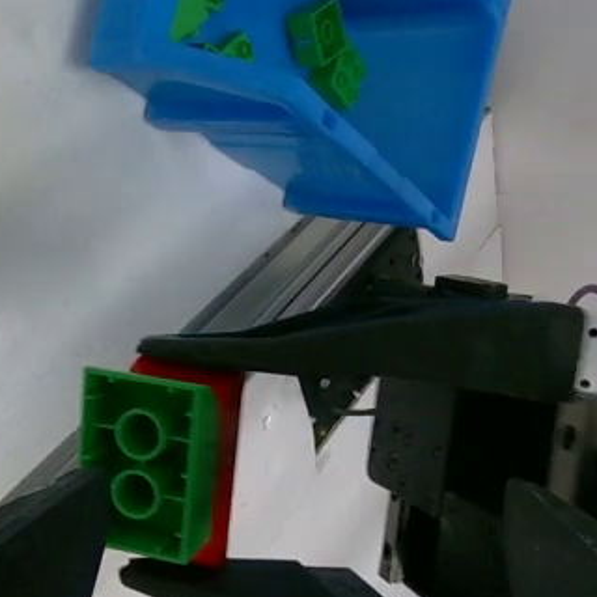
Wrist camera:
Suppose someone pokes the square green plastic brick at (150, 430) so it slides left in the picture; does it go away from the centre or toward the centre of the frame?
away from the centre
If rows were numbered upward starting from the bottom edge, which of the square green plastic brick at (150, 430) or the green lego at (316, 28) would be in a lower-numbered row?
the square green plastic brick
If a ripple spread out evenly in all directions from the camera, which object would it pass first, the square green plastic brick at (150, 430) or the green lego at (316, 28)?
the square green plastic brick
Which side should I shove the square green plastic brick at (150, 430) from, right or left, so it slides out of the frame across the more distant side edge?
left
